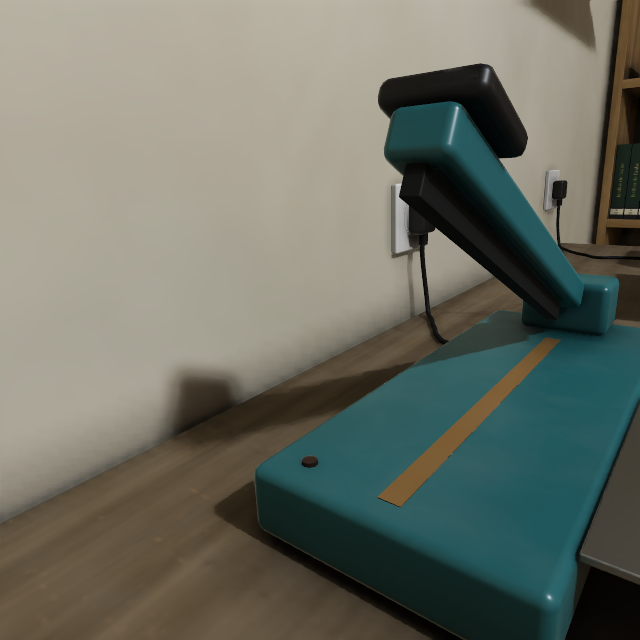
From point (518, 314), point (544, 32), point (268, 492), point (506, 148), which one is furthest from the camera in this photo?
point (544, 32)

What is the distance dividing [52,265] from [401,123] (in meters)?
0.23

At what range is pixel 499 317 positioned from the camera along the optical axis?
1.627 feet

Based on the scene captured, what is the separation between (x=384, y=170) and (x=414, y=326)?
192 millimetres

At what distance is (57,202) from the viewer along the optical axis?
30.8cm

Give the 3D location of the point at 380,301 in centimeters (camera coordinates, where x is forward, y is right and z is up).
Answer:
(62.4, 7.5, 2.3)

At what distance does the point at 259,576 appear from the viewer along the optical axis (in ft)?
0.81

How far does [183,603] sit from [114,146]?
0.27 m

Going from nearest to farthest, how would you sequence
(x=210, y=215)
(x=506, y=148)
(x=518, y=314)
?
(x=506, y=148), (x=210, y=215), (x=518, y=314)

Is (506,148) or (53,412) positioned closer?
(506,148)

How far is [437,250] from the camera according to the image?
0.73 meters

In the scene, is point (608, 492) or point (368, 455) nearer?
point (608, 492)

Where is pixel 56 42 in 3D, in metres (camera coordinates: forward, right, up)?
(0.295, -0.154, 0.162)

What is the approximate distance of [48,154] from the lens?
0.984ft

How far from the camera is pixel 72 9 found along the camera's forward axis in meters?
0.30

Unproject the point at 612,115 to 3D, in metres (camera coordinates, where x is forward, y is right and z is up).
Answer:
(1.430, 0.828, 0.579)

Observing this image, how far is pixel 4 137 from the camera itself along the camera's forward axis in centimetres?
28.1

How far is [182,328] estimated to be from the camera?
394mm

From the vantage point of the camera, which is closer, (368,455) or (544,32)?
(368,455)

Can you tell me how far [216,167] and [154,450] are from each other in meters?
0.22

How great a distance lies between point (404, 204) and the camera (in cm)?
61.8

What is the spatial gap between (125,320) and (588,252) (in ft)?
3.38

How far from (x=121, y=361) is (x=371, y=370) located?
0.779 feet
